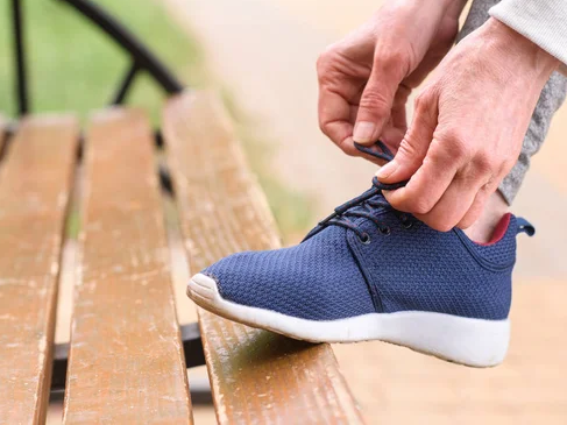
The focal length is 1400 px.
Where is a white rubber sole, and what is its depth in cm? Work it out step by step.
Pixel: (374, 327)
Opposite edges: (188, 295), (507, 346)
Size in the image = sqrt((507 - 188)**2 + (346 - 295)**2) = 323 px
Real size ~ 27.3 cm
Distance from the camera = focal length * real size / size in the image = 1400 * 27.3 / 323 = 118.3 cm
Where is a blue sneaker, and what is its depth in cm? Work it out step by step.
Pixel: (376, 283)
Opposite edges: (190, 281), (511, 288)
Size in the image = sqrt((511 - 190)**2 + (288 - 281)**2) = 321 px
Real size ~ 26.7 cm
Distance from the camera = focal length * real size / size in the image = 1400 * 26.7 / 321 = 116.4 cm
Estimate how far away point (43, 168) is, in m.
1.673
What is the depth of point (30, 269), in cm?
133.4
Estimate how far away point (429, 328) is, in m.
1.195
